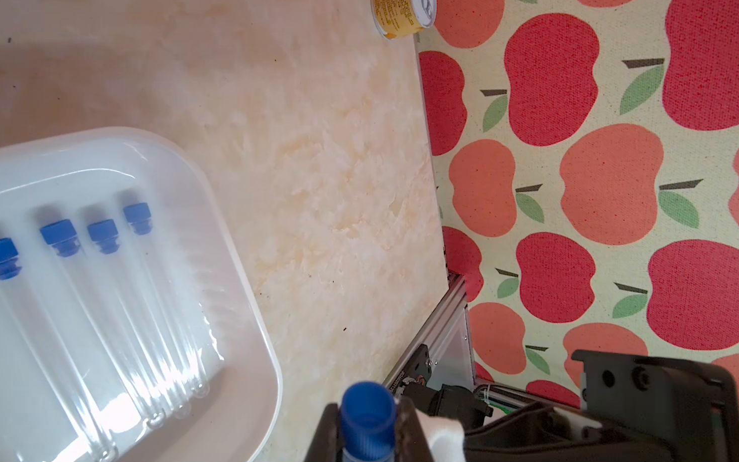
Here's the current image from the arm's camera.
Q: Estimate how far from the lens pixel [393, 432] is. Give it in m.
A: Approx. 0.086 meters.
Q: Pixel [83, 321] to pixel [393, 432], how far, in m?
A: Approx. 0.243 meters.
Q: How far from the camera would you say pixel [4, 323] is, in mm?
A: Approx. 193 millimeters.
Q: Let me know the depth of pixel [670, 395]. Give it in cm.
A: Approx. 12.2 centimeters.
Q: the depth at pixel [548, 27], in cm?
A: Approx. 52.5 centimeters.
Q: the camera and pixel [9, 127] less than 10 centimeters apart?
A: Nope.
